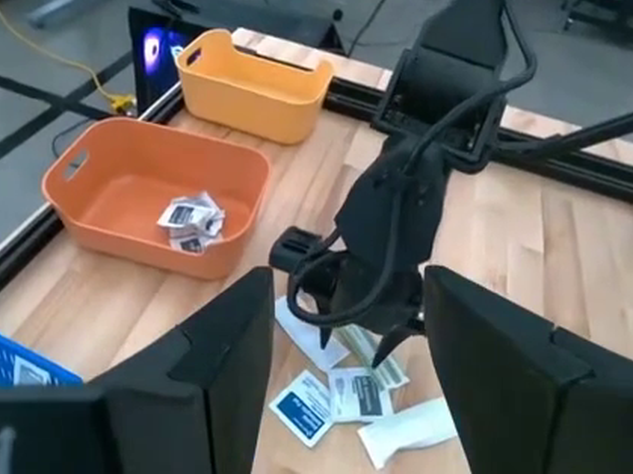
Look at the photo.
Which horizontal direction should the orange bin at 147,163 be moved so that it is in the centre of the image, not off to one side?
right
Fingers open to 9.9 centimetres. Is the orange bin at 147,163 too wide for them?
Yes
